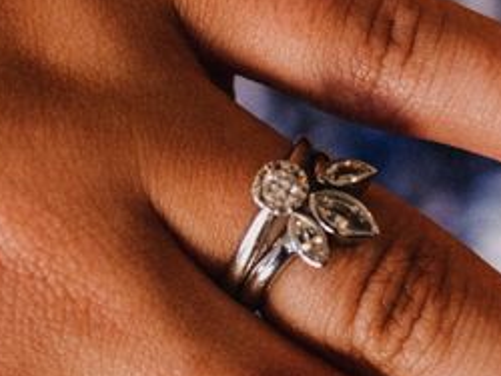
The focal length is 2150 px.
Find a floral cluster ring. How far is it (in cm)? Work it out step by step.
Pixel: (299, 217)
Endpoints: (231, 293), (355, 161)
Apparent span = √((355 − 231)² + (293 − 161)²) = 181 px
True span ≈ 1.7 cm
Depth = focal length × true span ÷ apparent span = 2150 × 1.7 ÷ 181 = 20.2 cm
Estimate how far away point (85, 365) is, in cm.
20.2
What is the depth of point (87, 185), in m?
0.20
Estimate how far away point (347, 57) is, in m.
0.21
